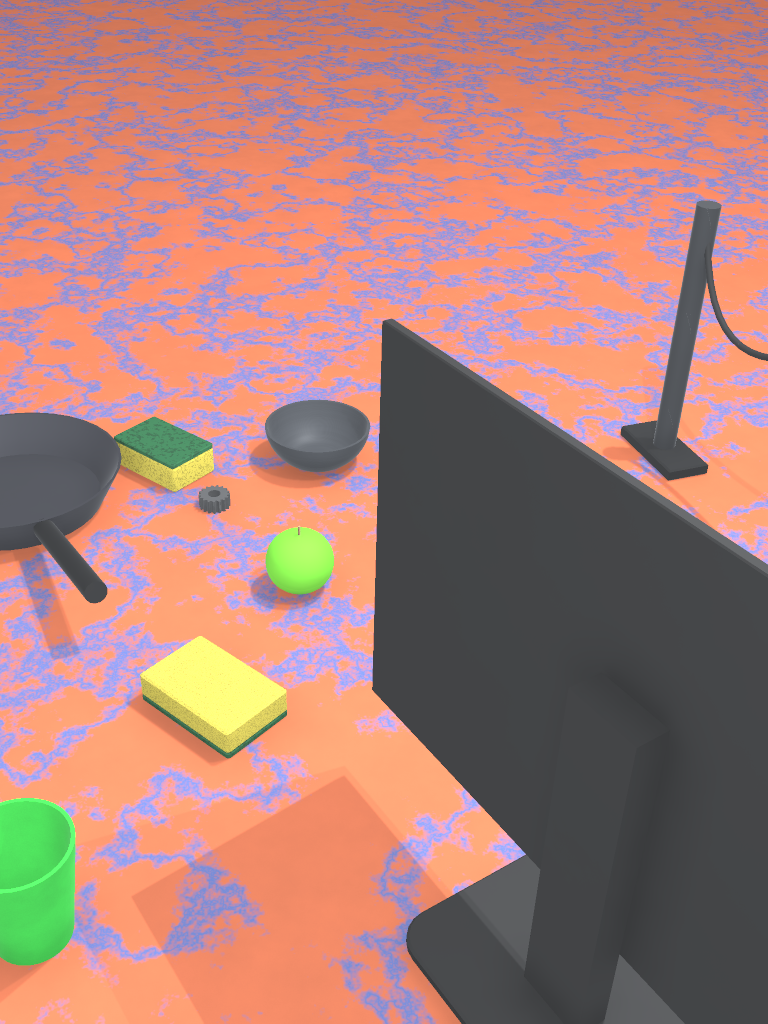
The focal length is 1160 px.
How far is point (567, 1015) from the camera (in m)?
0.773
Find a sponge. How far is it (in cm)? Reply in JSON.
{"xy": [214, 696], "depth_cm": 100.3}
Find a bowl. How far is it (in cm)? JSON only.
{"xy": [317, 434], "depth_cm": 141.6}
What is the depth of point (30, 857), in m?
0.842
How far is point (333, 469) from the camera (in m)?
1.351
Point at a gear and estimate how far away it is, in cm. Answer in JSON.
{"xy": [214, 499], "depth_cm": 128.4}
